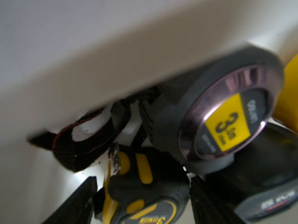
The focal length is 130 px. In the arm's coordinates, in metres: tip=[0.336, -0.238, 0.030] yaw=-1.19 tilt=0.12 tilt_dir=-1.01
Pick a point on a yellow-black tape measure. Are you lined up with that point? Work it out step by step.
Yellow-black tape measure: pixel (147, 202)
Where the gripper would land: (144, 180)
Offset right in the picture ≈ -0.001 m
Offset up in the picture ≈ 0.010 m (measured parallel to the ground, though from here the point appears below the landing spot)
Picture right, in the arm's axes = (cos(yaw), sin(yaw)) = (cos(-1.19), sin(-1.19)) = (0.372, -0.928)
Picture up, in the arm's axes = (-sin(yaw), cos(yaw)) = (0.928, 0.372)
Move = offset right · picture right + offset up · picture up = -0.001 · (0.372, -0.928) + 0.010 · (0.928, 0.372) = (0.009, 0.005) m
New position = tip + move = (0.336, -0.238) + (0.009, 0.005) = (0.345, -0.233) m
Length of the move = √(0.009² + 0.005²) = 0.010 m
Lined up (within 0.02 m)? 0.010 < 0.02, so yes
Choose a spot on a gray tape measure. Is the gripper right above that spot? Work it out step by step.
Gray tape measure: pixel (226, 124)
Where the gripper would land: (144, 180)
Offset right in the picture ≈ 0.031 m
Offset up in the picture ≈ 0.059 m
Picture right, in the arm's axes = (cos(yaw), sin(yaw)) = (cos(-1.19), sin(-1.19)) = (0.372, -0.928)
Picture up, in the arm's axes = (-sin(yaw), cos(yaw)) = (0.928, 0.372)
Move = offset right · picture right + offset up · picture up = 0.031 · (0.372, -0.928) + 0.059 · (0.928, 0.372) = (0.066, -0.007) m
New position = tip + move = (0.336, -0.238) + (0.066, -0.007) = (0.402, -0.245) m
Length of the move = √(0.066² + (-0.007)²) = 0.066 m
Lined up (within 0.02 m)? 0.066 ≥ 0.02, so no
